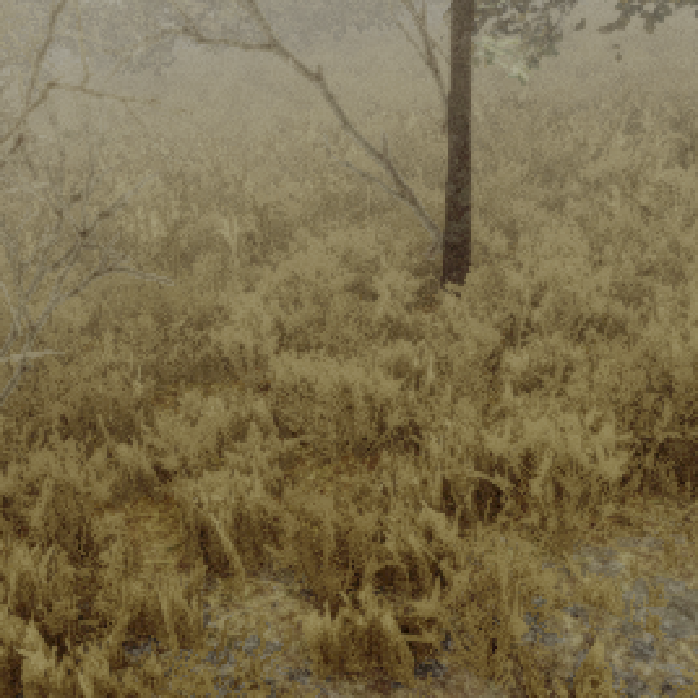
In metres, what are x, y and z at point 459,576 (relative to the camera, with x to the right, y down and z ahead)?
(0.36, 0.80, 3.40)

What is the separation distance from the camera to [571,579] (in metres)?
4.22

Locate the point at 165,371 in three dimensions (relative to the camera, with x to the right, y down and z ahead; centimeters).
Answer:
(-131, 14, 585)

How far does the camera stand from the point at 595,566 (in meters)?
4.32

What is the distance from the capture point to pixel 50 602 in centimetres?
361

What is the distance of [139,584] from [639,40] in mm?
15305

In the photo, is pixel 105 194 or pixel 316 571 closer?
pixel 316 571

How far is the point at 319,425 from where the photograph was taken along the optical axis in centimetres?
516

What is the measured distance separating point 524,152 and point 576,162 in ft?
1.79

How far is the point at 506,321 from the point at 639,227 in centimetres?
170

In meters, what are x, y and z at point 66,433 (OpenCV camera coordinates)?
(-1.67, 0.50, 4.83)

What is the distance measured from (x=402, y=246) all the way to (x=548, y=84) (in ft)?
26.8

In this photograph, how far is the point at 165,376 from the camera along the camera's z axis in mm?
5885

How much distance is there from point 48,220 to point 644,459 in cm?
577

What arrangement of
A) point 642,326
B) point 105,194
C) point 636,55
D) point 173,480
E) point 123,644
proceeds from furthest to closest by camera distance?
1. point 636,55
2. point 105,194
3. point 642,326
4. point 173,480
5. point 123,644

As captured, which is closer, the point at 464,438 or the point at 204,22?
the point at 464,438

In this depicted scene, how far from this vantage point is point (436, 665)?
146 inches

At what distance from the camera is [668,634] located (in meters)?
3.90

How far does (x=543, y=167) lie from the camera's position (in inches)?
372

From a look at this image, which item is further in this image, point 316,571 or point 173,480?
point 173,480

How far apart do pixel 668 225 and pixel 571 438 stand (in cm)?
368

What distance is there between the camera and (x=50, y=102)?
5.17 metres

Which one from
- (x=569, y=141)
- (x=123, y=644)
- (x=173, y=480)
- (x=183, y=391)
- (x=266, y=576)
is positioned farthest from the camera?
(x=569, y=141)
